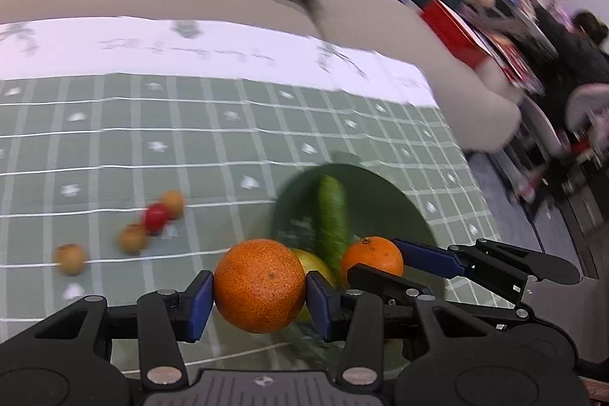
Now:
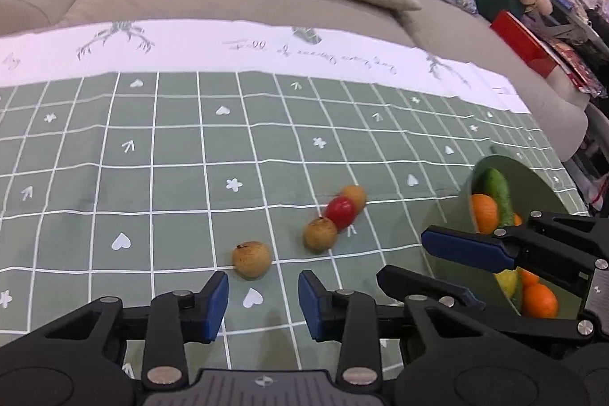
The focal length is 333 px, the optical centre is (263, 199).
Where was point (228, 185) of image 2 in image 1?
[63, 191]
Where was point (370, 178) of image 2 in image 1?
[203, 181]
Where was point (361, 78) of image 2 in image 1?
[231, 74]
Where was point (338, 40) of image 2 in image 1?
[219, 33]
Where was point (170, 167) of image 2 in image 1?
[23, 174]
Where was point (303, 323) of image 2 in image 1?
hidden
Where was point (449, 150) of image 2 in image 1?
[309, 149]
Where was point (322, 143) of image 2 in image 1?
[162, 146]
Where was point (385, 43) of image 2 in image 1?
[275, 33]
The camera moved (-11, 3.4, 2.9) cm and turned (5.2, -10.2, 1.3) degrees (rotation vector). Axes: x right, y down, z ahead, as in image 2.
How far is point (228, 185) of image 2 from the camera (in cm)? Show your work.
Match in image 1: (63, 191)
Lens distortion: too large to triangulate
Depth by eye ≈ 28.6 cm
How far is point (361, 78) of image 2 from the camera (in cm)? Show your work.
Match in image 1: (231, 74)
Lens distortion: too large to triangulate
Depth by eye ≈ 43.5 cm
